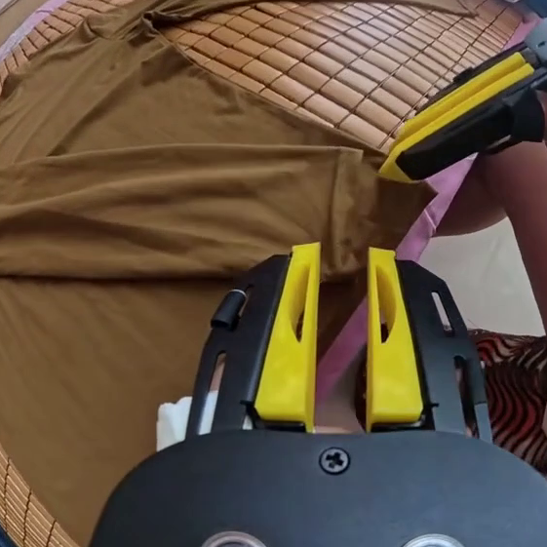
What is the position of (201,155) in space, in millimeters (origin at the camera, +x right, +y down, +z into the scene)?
(-56, -83, 190)

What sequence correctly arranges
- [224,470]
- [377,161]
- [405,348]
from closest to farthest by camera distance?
1. [224,470]
2. [405,348]
3. [377,161]

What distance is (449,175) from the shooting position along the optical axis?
8.01 inches

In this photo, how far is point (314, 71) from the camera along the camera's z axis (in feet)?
0.672

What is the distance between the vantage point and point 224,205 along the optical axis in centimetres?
18.2

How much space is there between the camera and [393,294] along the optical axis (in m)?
0.087

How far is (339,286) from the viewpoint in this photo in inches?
6.66

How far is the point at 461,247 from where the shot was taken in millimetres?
959

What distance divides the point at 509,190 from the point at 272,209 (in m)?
0.253

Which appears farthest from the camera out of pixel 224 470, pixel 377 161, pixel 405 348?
pixel 377 161

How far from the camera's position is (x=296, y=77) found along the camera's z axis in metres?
0.204

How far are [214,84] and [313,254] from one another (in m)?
0.193

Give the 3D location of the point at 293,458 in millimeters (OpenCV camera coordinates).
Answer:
(2, 38, 51)

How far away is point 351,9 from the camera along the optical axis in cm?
22.4

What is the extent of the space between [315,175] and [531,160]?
216mm

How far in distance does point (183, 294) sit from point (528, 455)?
0.321 meters

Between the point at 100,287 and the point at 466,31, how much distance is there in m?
0.487

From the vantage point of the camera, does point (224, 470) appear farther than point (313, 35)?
No

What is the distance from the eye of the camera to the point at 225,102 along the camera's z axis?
0.649ft

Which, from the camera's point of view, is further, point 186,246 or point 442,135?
point 186,246

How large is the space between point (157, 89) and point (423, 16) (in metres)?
0.336

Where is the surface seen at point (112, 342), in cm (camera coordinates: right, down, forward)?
(-11.1, 4.7, 17.4)

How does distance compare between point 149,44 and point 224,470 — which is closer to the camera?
point 224,470
